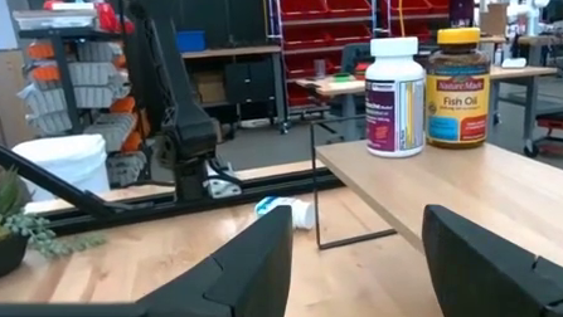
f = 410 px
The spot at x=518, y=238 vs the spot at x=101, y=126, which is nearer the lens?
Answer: The spot at x=518, y=238.
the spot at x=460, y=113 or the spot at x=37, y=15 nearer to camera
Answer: The spot at x=460, y=113.
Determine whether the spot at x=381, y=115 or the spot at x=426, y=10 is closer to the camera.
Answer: The spot at x=381, y=115.
